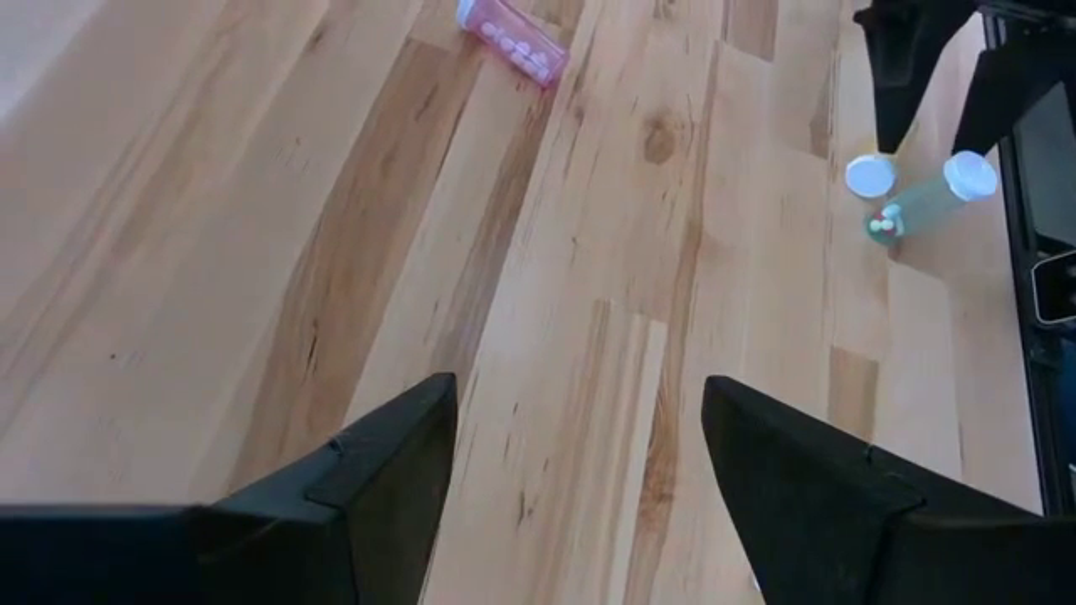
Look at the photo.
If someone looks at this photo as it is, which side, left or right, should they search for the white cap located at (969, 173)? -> right
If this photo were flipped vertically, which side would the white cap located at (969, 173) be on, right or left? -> right
